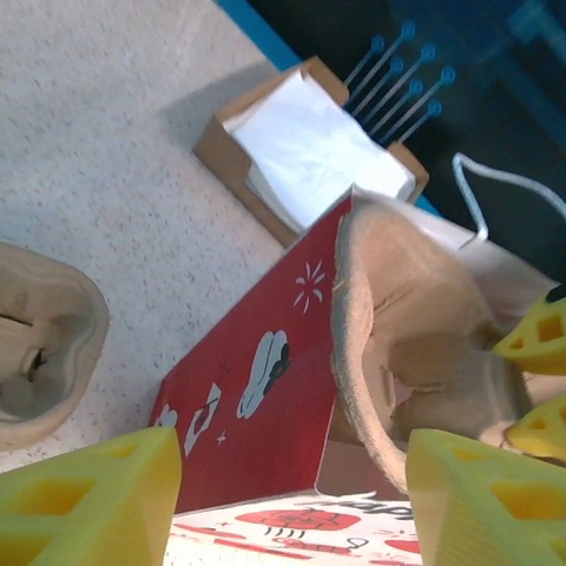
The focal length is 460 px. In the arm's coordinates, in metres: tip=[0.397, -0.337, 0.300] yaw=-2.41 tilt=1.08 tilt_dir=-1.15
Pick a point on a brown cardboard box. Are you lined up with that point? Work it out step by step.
Brown cardboard box: at (222, 153)
Going straight down, the gripper lands at: (87, 513)
Offset right in the picture ≈ 0.053 m
Offset up in the picture ≈ 0.321 m
Picture right, in the arm's axes = (cos(yaw), sin(yaw)) = (cos(-2.41), sin(-2.41)) = (-0.744, -0.668)
Picture up, in the arm's axes = (-sin(yaw), cos(yaw)) = (0.668, -0.744)
Move = offset right × picture right + offset up × picture up = 0.053 × (-0.744, -0.668) + 0.321 × (0.668, -0.744) = (0.175, -0.274) m
Target = tip + move = (0.397, -0.337) + (0.175, -0.274) = (0.572, -0.611) m
Distance to move = √(0.175² + (-0.274)²) = 0.325 m
Lined up (within 0.02 m)? 0.325 ≥ 0.02, so no
